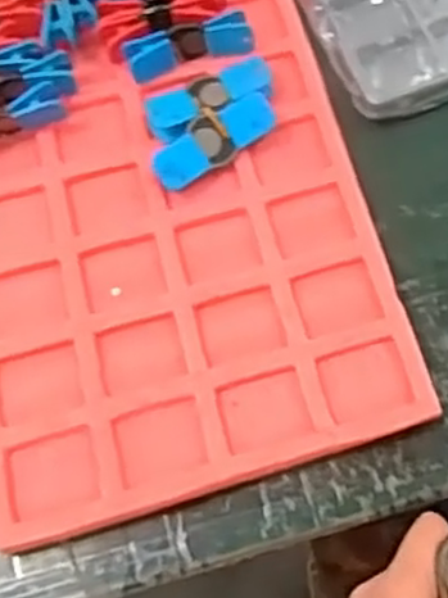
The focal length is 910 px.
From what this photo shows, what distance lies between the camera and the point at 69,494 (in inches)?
26.96

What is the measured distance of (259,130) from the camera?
75.5 centimetres

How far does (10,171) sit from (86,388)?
20.2 centimetres

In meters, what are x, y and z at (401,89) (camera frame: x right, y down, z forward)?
(0.153, -0.182, 0.760)

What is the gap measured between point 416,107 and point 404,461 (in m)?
0.301

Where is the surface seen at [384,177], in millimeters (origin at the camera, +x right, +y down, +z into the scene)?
(138, -104, 764)

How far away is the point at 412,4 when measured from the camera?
78.1 cm

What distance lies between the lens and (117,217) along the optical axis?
75.3cm

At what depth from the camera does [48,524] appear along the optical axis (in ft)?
2.234

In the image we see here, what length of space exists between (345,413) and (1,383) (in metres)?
0.260

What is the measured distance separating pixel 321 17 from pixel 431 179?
7.06 inches

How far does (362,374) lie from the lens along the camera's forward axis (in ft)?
2.255

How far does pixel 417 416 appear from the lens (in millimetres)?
672

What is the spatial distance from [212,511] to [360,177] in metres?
0.292

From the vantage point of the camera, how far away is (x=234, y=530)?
683mm

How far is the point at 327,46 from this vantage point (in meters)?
0.779

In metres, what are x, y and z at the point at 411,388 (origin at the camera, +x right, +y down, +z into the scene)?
(0.140, 0.066, 0.679)

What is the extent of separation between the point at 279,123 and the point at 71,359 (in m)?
0.255
